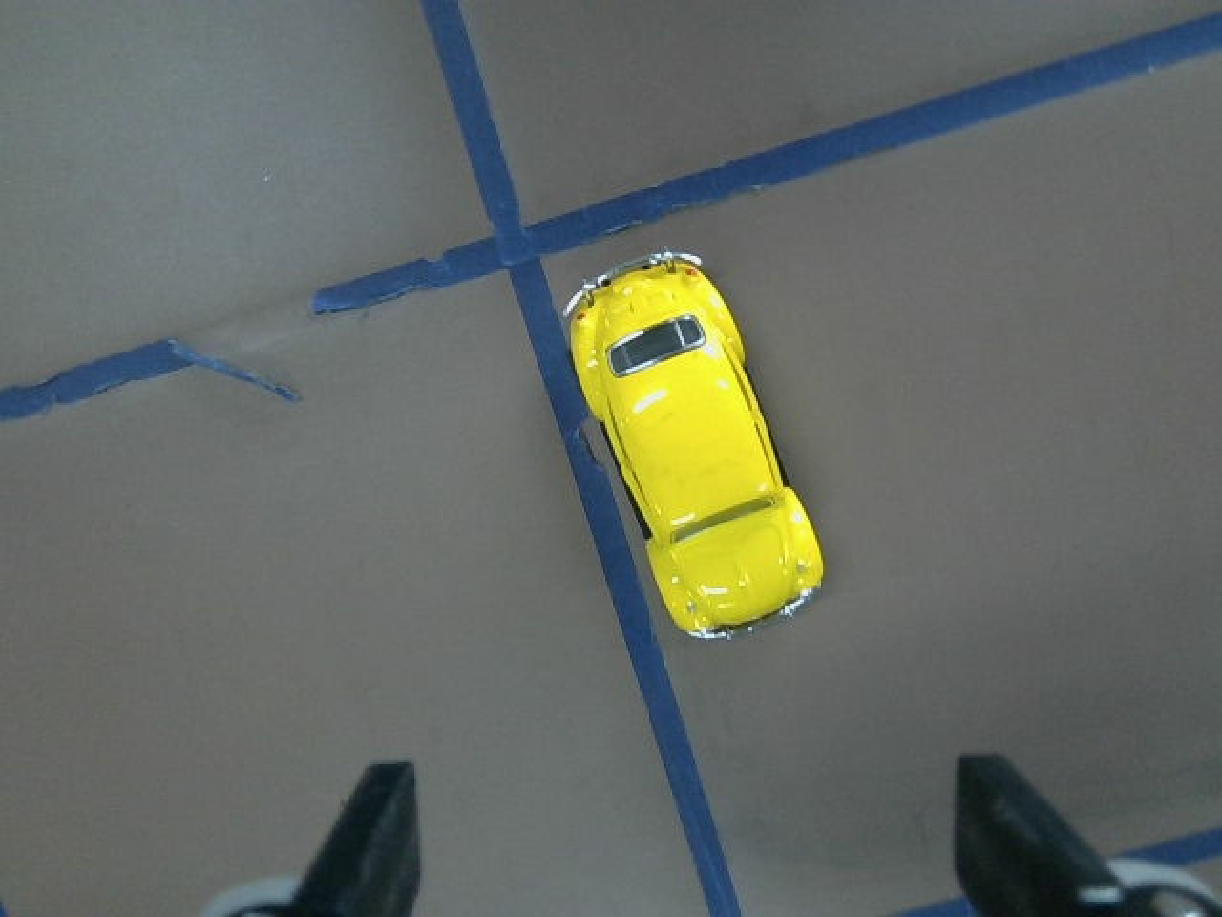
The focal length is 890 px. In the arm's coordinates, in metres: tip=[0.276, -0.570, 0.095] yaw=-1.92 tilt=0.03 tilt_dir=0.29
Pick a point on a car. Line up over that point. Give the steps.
Car: pixel (655, 342)
Going straight down, the gripper lands at: (660, 607)
Gap right in the picture ≈ -0.001 m
Gap up in the picture ≈ 0.082 m
Picture right, in the arm's axes = (cos(yaw), sin(yaw)) = (cos(-1.92), sin(-1.92)) = (-0.342, -0.940)
Picture up, in the arm's axes = (-sin(yaw), cos(yaw)) = (0.940, -0.342)
Move = gap right · picture right + gap up · picture up = -0.001 · (-0.342, -0.940) + 0.082 · (0.940, -0.342) = (0.077, -0.027) m
Target = tip + move = (0.276, -0.570) + (0.077, -0.027) = (0.353, -0.597) m
Distance to move = √(0.077² + (-0.027)²) = 0.082 m
Lined up before the move (within 0.02 m)? 0.082 ≥ 0.02, so no
